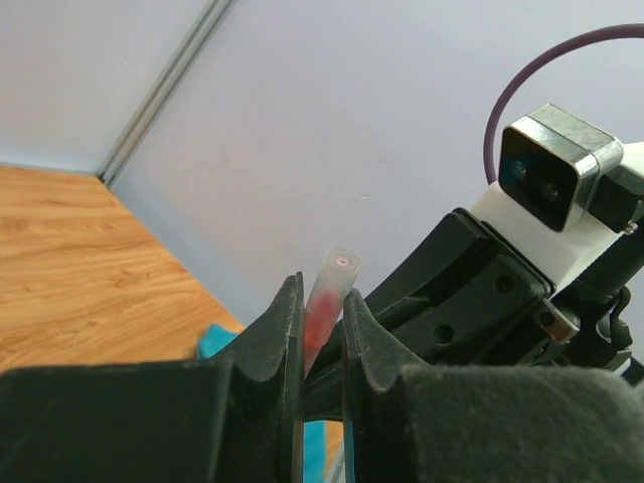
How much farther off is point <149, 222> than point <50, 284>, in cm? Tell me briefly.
About 39.0 cm.
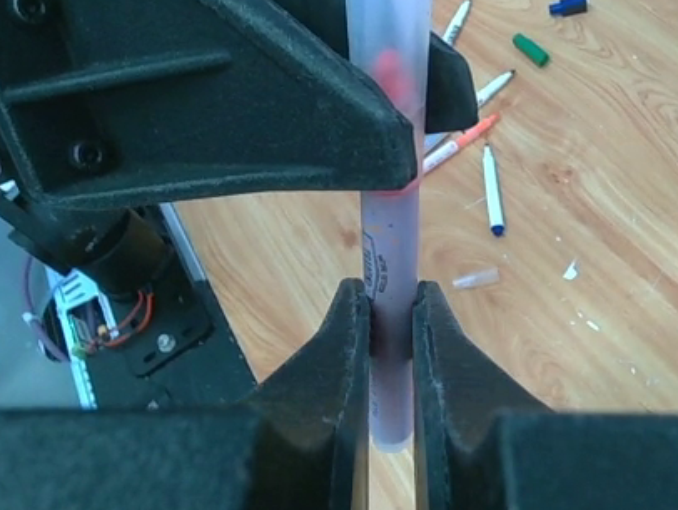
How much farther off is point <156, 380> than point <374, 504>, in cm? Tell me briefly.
About 10.3 cm.
